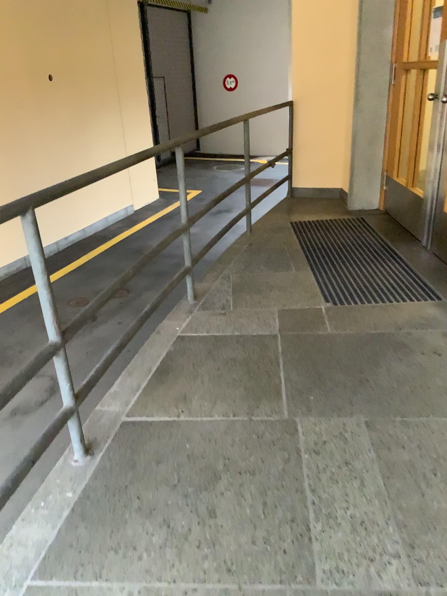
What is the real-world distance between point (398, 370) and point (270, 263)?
148cm

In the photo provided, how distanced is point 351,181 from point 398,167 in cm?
56

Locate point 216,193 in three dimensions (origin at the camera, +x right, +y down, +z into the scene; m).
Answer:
(-0.04, -0.67, 3.37)

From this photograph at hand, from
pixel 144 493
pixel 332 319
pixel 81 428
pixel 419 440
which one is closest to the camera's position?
pixel 144 493

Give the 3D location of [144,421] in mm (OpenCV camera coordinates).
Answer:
(-306, 509, 1933)

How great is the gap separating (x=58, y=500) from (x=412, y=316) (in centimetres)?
192

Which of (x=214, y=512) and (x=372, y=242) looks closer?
(x=214, y=512)

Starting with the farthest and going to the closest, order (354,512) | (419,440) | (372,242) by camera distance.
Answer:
(372,242) → (419,440) → (354,512)

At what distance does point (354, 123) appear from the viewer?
4.43m

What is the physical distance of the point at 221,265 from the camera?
3.46 meters

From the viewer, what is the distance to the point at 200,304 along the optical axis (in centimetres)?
289

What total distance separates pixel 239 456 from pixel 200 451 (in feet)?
0.47

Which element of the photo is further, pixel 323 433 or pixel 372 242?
pixel 372 242

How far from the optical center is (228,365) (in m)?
2.28

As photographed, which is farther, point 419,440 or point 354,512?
point 419,440

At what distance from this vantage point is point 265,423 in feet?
6.18

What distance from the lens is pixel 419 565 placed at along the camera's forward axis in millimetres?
1314

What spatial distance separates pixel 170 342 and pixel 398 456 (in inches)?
48.6

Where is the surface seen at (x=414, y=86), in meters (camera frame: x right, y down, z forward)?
(1.43, -1.53, 3.68)

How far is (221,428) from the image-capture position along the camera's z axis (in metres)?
1.87

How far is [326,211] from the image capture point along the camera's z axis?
15.1 feet

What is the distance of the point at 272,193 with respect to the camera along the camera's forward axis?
4.55 metres

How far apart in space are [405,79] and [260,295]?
2213 millimetres
